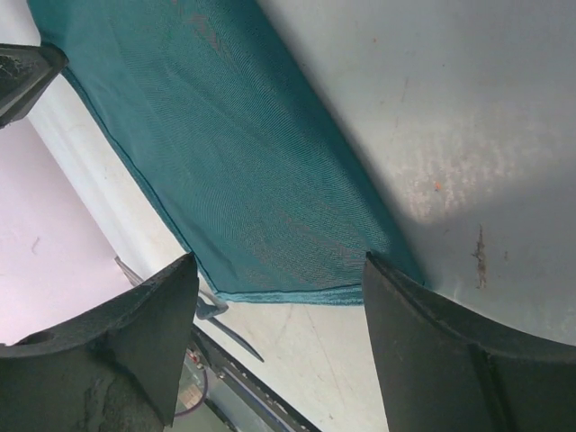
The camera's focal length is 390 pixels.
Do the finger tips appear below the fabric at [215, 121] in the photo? yes
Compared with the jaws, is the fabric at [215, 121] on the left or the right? left
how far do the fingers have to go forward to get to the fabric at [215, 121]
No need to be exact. around 6 centimetres
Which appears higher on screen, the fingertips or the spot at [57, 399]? the fingertips
